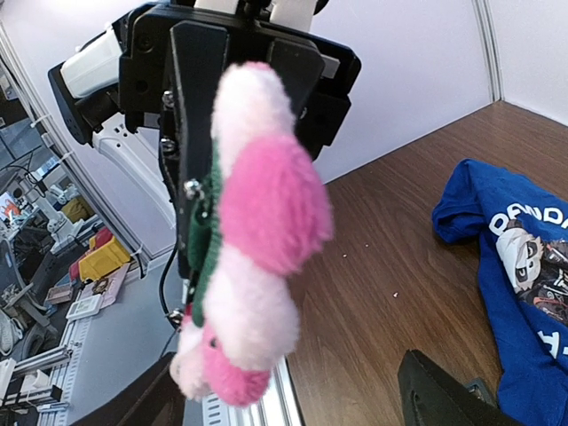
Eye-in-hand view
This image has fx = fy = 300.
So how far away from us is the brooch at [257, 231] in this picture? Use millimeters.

approximately 34 millimeters

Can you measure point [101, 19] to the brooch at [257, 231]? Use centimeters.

approximately 61.6 centimeters

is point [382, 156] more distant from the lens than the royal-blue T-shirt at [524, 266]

yes

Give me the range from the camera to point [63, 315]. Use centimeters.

approximately 213.6 centimeters

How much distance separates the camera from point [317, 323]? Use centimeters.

approximately 37.8 centimeters

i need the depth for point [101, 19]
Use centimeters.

approximately 40.3 centimeters

